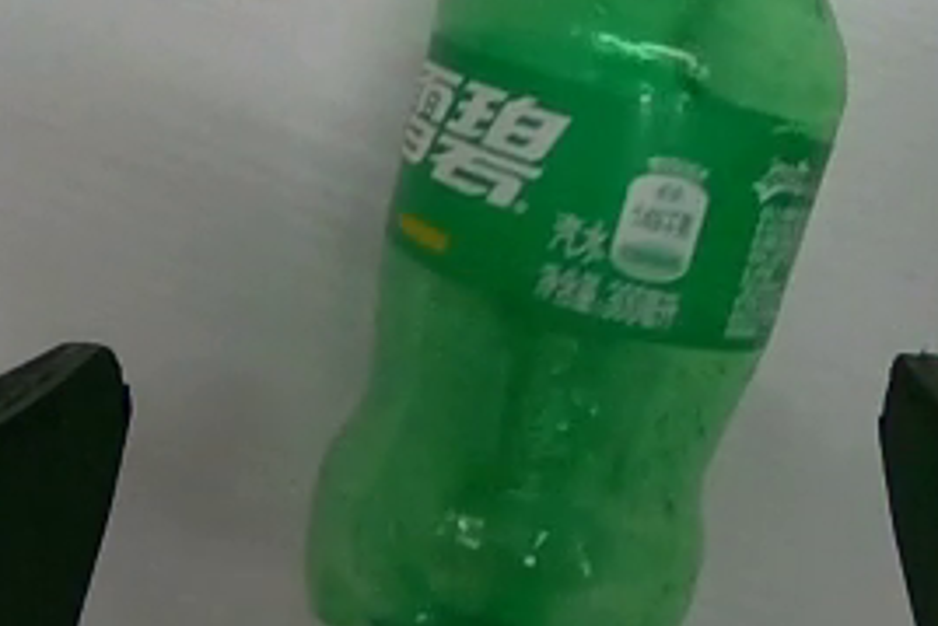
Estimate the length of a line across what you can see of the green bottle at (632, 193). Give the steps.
Real span: about 5.6 cm
Endpoints: (408, 132), (799, 239)
Span in pixels = sqrt((799 - 408)^2 + (239 - 132)^2) = 405 px
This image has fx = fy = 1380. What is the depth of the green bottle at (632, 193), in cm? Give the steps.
Distance from the camera = focal length * real span / span in pixels = 1380 * 5.6 / 405 = 19.1 cm
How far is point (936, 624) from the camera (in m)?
0.13
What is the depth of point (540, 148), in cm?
17.7
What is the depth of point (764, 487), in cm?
25.3
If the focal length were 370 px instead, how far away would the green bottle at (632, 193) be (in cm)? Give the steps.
Distance from the camera = focal length * real span / span in pixels = 370 * 5.6 / 405 = 5.1 cm
